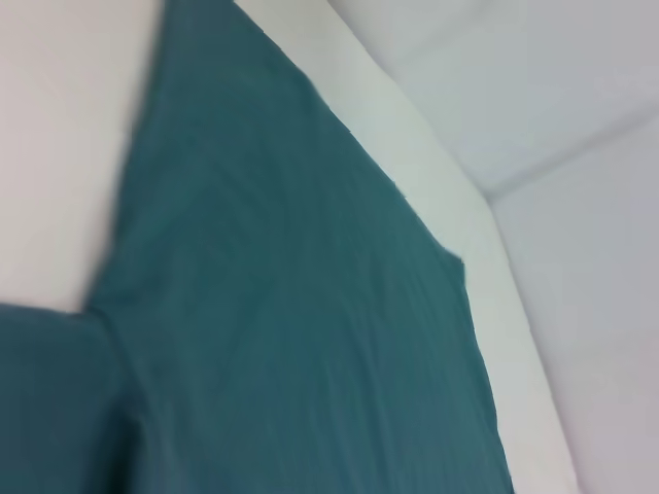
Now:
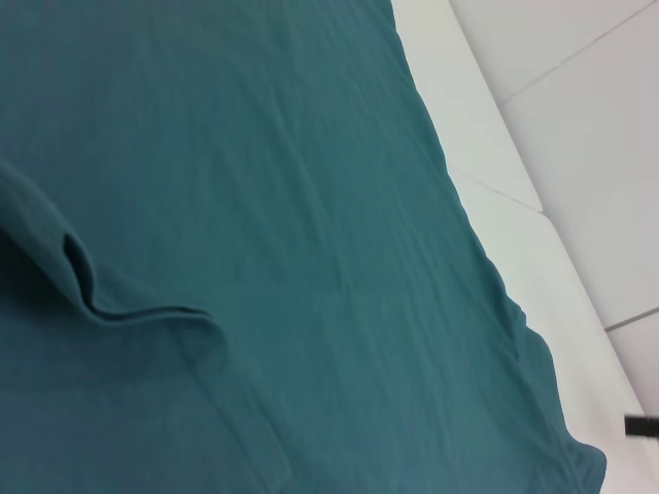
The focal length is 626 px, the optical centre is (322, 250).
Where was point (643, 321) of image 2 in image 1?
out of view
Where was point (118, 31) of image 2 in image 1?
[267, 263]
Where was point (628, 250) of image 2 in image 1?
out of view
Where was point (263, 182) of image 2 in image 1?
[348, 406]
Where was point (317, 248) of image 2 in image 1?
[382, 477]
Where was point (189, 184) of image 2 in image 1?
[295, 398]
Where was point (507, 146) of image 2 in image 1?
[549, 408]
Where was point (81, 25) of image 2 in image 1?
[245, 255]
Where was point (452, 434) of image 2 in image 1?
out of view
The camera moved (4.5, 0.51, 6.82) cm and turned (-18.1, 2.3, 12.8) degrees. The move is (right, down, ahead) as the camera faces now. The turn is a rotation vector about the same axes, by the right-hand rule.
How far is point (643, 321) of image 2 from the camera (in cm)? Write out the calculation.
In image 1: out of view, so can't triangulate
Depth ≈ 80.6 cm
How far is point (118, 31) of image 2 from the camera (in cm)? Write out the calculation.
In image 1: (267, 263)
Lens distortion: small
With the camera's turn undone = (267, 263) rotated by (18.1, -2.3, -12.8) degrees = (220, 77)
Disparity in x = 220 - 118 = 102 px
Pixels from centre = 220 - 322 = -102 px
Depth = (focal length · move right - pixels from centre · move ahead) / disparity = (626 · 4.5 - (-102) · 6.82) / 102 = (2817 - (-695.64)) / 102 = 3512.64 / 102 = 34.4 cm
